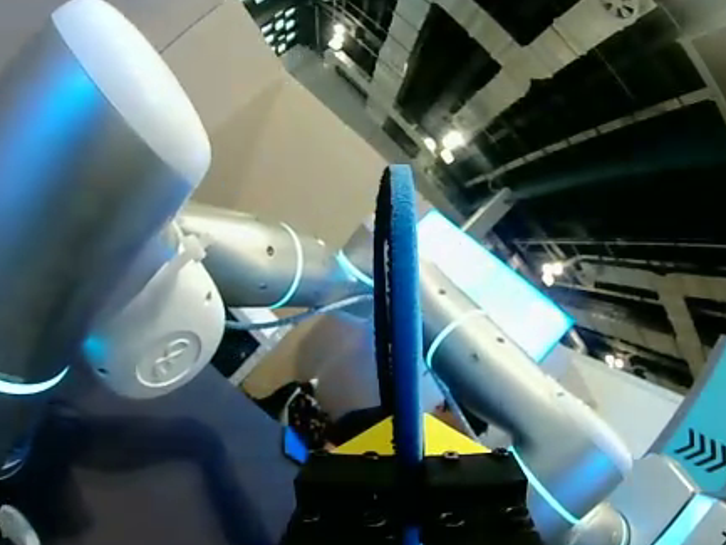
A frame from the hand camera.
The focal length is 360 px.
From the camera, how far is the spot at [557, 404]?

1.0 ft.

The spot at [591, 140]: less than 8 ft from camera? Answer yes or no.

No.

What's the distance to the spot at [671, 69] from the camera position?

Looks like 9.7 ft.

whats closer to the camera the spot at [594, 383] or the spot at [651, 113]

It's the spot at [594, 383].

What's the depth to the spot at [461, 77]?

21.4 ft from the camera.

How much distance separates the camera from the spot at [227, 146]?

The camera is 7.5 ft from the spot at [227, 146].

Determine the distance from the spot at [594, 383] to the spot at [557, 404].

Looks like 9.3 ft.

